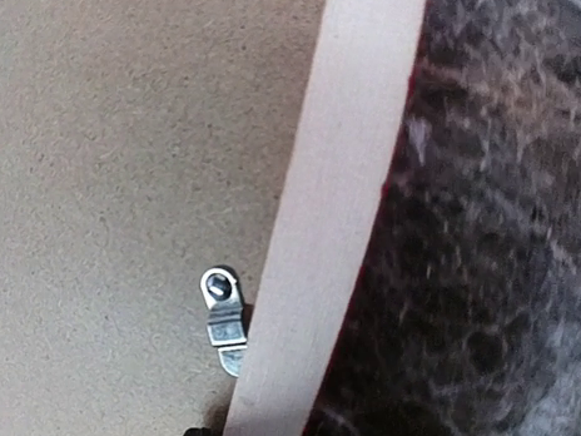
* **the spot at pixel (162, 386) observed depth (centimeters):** 9.8
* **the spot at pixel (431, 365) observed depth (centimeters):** 8.8
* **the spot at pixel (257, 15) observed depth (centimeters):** 8.4
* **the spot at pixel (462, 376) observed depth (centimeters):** 8.6
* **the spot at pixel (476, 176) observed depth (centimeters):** 8.0
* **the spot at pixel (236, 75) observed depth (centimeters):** 8.6
